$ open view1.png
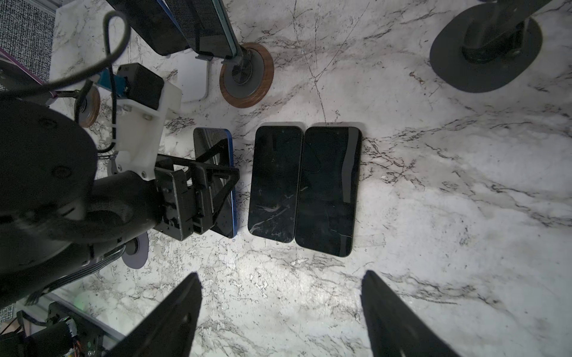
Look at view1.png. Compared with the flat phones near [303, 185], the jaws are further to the left in the image.
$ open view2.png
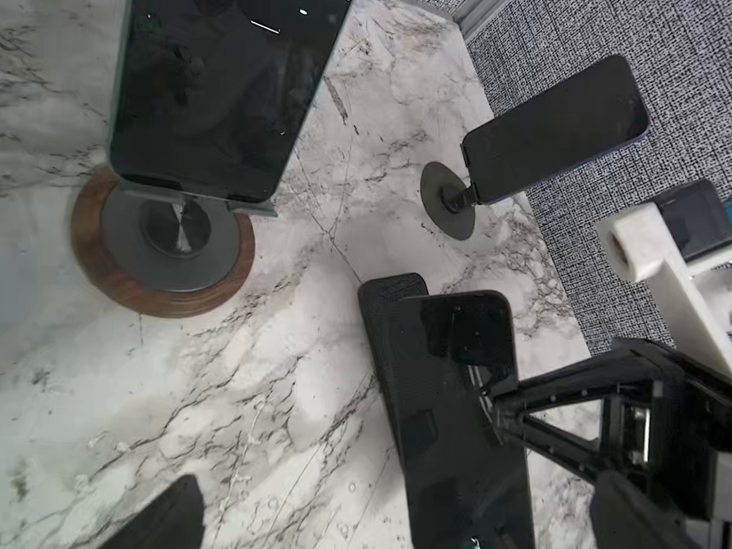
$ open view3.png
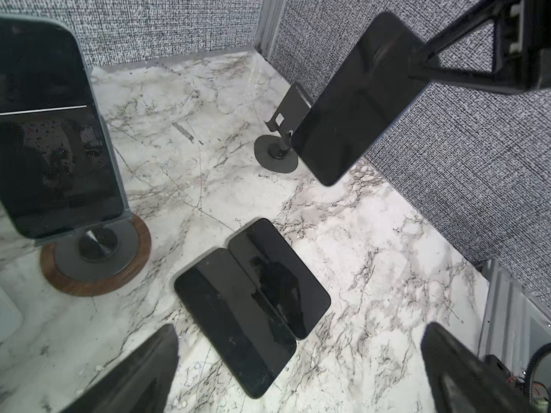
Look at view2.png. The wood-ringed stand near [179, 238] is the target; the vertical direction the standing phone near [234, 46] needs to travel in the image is down.
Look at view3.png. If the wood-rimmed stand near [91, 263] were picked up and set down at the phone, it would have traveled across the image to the right.
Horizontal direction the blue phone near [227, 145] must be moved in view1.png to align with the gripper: right.
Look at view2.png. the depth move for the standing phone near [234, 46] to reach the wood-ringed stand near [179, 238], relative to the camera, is farther
